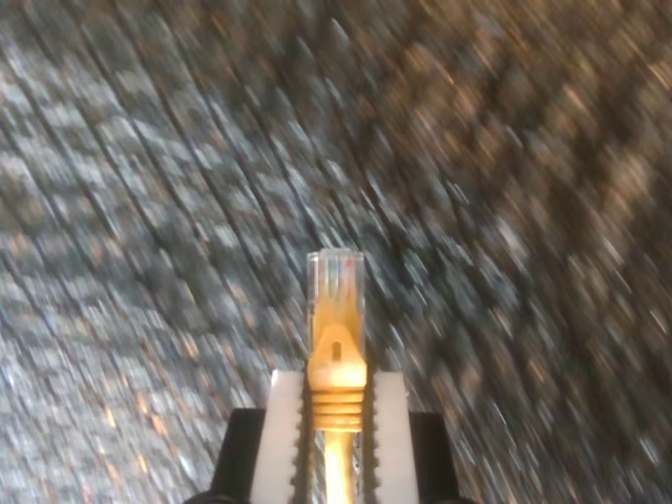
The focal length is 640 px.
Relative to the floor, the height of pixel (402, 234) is 0 mm.
